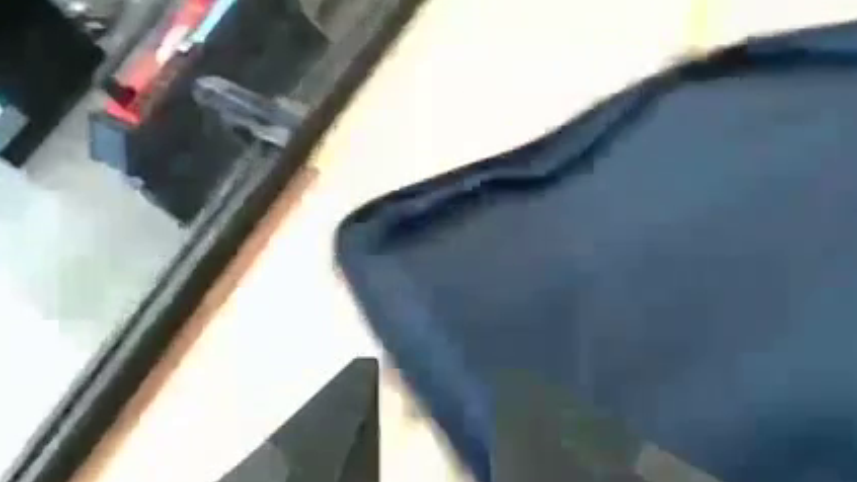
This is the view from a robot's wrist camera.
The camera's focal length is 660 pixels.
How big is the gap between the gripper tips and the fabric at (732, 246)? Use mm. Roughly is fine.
185 millimeters
